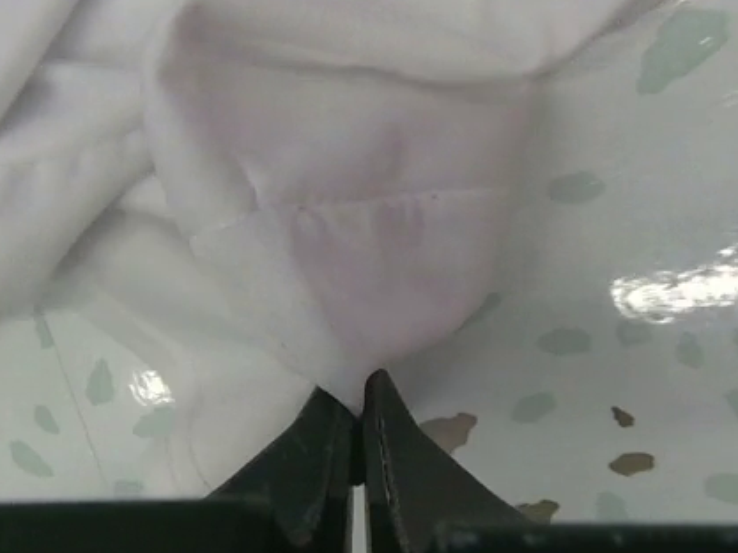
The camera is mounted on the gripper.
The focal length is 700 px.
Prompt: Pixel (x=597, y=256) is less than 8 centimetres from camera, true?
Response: No

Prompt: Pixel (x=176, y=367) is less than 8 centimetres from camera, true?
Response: No

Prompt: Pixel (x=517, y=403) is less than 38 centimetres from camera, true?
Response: Yes

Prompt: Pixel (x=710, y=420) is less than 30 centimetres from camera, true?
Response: Yes

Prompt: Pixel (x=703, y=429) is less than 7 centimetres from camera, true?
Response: No

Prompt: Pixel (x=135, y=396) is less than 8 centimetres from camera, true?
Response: No

